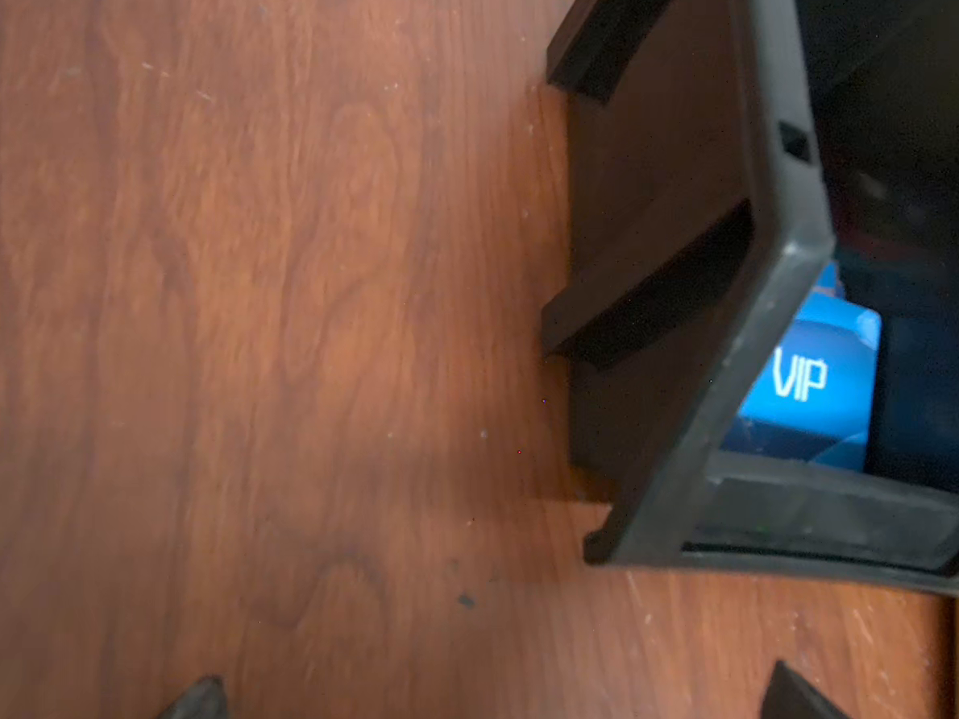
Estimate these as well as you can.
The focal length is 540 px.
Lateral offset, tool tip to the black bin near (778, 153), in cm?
4.3 centimeters to the right
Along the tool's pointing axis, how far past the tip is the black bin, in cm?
2.8 centimeters
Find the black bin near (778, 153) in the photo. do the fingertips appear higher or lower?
lower
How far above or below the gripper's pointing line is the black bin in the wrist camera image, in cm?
8.0 centimeters up
